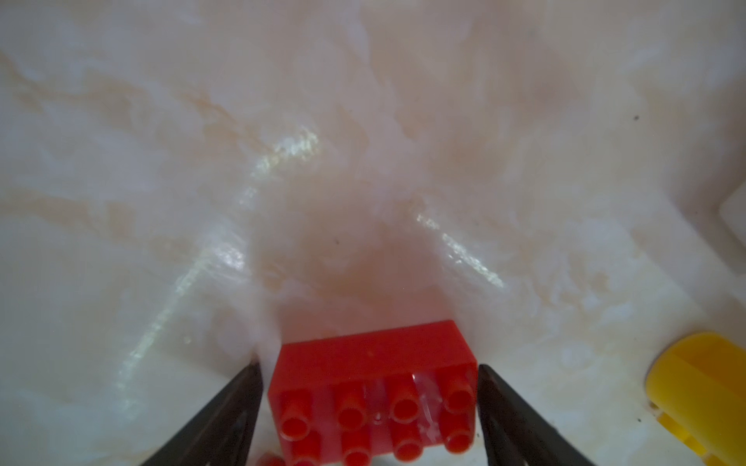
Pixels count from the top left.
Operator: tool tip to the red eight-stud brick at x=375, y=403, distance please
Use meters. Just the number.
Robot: 0.014
